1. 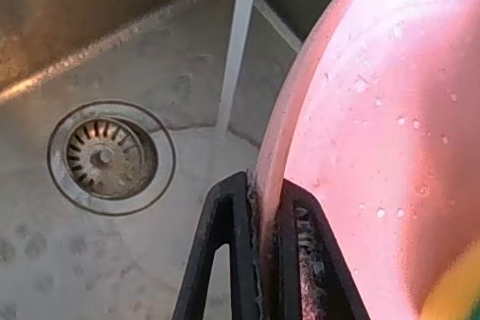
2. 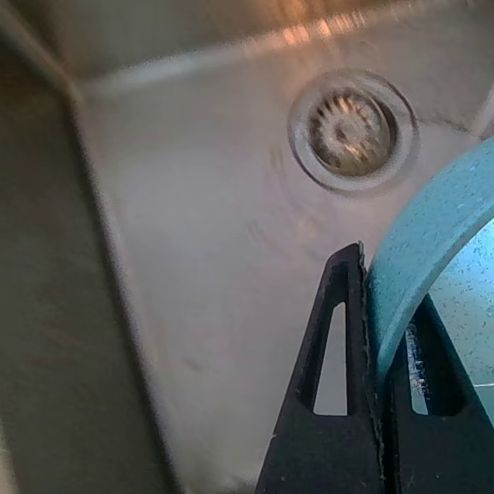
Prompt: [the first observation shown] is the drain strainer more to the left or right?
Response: left

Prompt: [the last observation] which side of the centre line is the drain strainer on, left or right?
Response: right

